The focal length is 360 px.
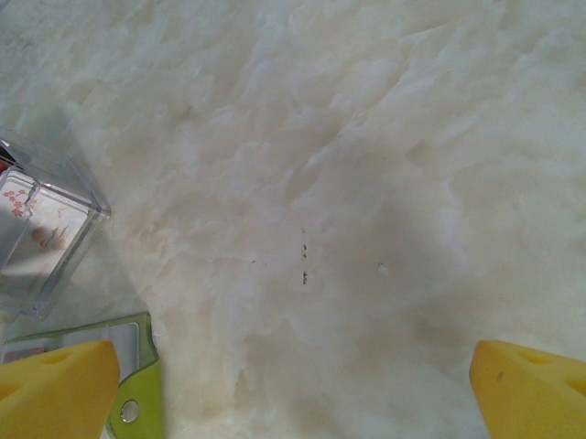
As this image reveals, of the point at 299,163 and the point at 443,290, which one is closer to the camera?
the point at 443,290

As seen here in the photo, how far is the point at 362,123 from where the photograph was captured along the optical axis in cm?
19.1

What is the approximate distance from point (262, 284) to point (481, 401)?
0.124 metres

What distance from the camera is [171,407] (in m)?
0.205

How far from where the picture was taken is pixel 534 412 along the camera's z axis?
0.235ft

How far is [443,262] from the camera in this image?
6.19 inches

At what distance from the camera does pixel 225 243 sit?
215 mm

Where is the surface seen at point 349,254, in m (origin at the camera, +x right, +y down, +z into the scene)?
(0.028, 0.015, 0.178)

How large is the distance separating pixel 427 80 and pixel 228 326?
167 mm

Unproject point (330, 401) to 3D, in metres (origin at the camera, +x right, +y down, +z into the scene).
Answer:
(0.017, 0.082, 0.165)

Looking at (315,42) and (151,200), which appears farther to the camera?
(151,200)

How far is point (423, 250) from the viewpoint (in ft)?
0.532

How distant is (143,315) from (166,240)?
51 mm

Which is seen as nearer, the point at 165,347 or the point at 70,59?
the point at 165,347

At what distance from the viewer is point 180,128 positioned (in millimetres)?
258

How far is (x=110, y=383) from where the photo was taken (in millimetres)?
91

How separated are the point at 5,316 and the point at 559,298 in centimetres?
39.4
